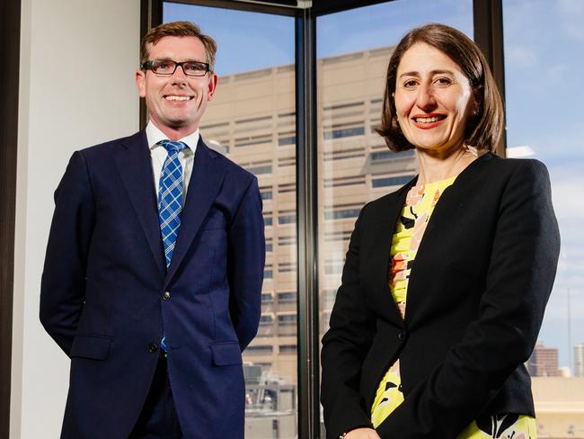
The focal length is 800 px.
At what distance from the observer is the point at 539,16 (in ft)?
13.3

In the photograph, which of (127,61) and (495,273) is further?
(127,61)

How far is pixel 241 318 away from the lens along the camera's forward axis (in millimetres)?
2242

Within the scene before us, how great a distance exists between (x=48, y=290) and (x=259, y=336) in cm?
237

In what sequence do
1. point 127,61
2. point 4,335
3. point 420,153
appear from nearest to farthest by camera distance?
point 420,153 → point 4,335 → point 127,61

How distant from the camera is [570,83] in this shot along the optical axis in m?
3.95

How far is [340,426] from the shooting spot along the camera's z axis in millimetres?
1541

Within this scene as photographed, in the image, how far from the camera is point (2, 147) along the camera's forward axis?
360 cm

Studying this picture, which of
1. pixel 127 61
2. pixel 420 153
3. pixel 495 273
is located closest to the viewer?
pixel 495 273

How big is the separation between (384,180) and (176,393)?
2614 mm

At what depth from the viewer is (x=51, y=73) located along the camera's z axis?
12.4 ft

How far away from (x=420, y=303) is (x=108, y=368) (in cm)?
86

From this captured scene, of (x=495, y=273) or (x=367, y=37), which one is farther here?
(x=367, y=37)

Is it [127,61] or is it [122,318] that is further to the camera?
[127,61]

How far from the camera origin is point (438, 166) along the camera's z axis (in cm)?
169

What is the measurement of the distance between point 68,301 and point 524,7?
2958 millimetres

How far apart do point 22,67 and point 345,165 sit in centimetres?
178

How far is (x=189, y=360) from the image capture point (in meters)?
1.97

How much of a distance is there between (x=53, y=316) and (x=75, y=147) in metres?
1.89

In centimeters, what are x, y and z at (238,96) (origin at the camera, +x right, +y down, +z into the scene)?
(-30, -69, 453)

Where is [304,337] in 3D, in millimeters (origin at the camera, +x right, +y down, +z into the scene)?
(68, 662, 4492)

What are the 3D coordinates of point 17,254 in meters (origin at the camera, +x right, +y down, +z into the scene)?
(-1.22, 0.15, 3.57)

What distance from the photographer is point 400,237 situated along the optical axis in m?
1.67
